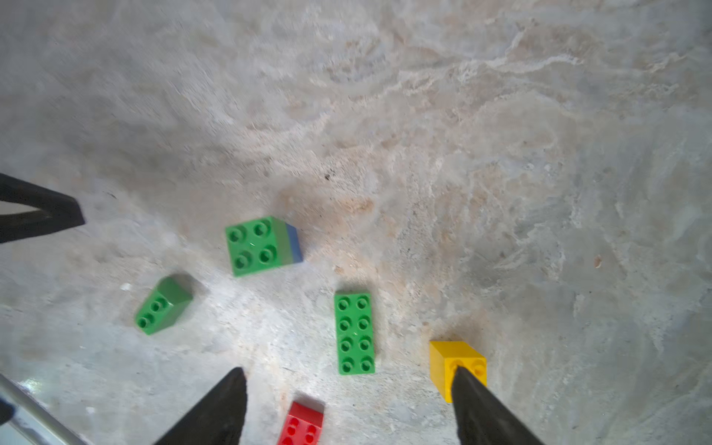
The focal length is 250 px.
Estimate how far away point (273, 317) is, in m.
0.237
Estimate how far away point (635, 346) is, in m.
0.232
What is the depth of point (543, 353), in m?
0.232
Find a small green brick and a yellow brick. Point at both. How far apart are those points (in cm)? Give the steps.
Small green brick: pixel (169, 299), depth ≈ 21.4 cm
Yellow brick: pixel (451, 354), depth ≈ 20.3 cm
Gap in the image plane ≈ 24.1 cm
Depth gap = 21.4 − 20.3 = 1.1 cm
Distance = √(gap in the image plane² + depth gap²) = √(24.1² + 1.1²) = 24.1 cm
